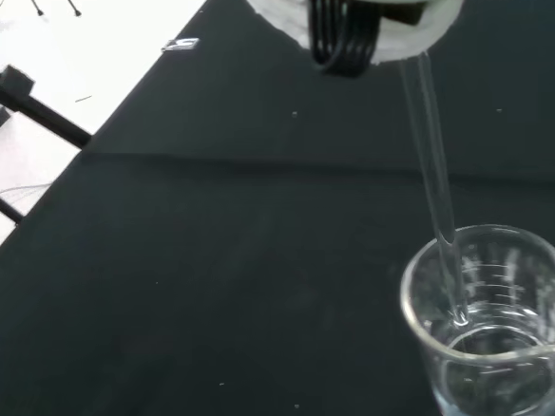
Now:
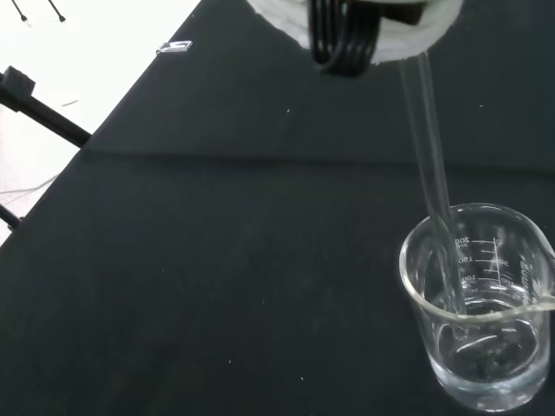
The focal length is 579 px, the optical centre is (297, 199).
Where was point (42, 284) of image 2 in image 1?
[34, 293]
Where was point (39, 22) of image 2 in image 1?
[55, 16]
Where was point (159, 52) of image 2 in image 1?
[164, 50]
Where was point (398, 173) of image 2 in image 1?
[407, 182]
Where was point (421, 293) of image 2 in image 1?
[424, 324]
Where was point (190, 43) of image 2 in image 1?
[197, 40]
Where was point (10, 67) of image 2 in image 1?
[9, 66]
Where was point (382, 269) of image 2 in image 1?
[387, 286]
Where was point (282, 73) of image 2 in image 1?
[289, 74]
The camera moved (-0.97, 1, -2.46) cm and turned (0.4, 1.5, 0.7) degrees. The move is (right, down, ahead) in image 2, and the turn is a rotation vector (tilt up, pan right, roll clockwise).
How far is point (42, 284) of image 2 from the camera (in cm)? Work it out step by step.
Same point in image 1: (34, 293)
Lens distortion: small
With the camera's turn undone = (34, 293) rotated by (-0.4, -1.5, -0.7) degrees = (16, 302)
Parallax in x = 16 − 42 = -26 px
Pixels from centre = 16 − 297 = -281 px
Depth = (focal length × move right − pixels from centre × move ahead) ÷ parallax = (579 × (-0.97) − (-281) × (-2.46)) ÷ (-26) = (-561.63 − 691.26) ÷ (-26) = -1252.89 ÷ (-26) = 48.2 cm
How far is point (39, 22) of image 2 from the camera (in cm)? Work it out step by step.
Same point in image 1: (55, 16)
Lens distortion: small
With the camera's turn undone = (55, 16) rotated by (-0.4, -1.5, -0.7) degrees = (35, 21)
Parallax in x = 35 − 39 = -4 px, too small to triangulate
Estimated depth ≈ 293.9 cm
